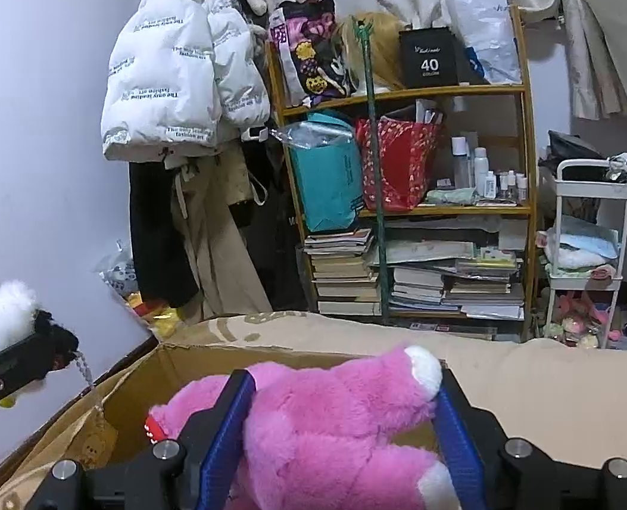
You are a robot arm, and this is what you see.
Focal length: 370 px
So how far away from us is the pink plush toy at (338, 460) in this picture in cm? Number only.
8.3
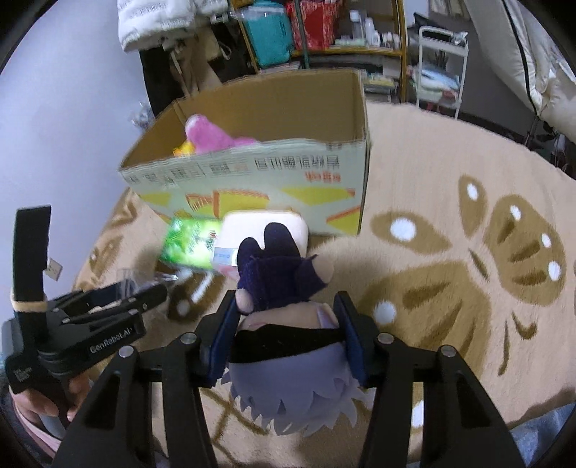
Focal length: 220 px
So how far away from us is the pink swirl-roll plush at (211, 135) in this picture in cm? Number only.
19.3
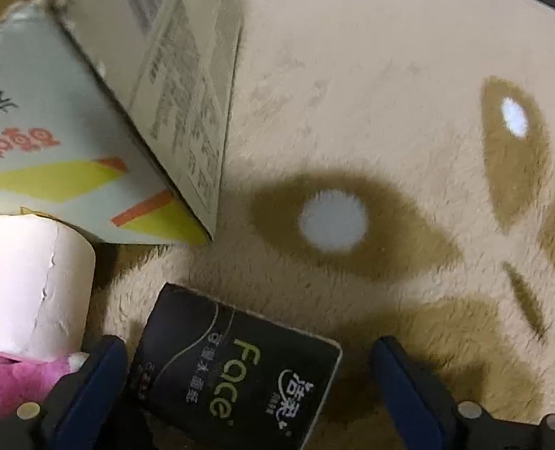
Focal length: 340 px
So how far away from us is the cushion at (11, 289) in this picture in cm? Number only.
8.8
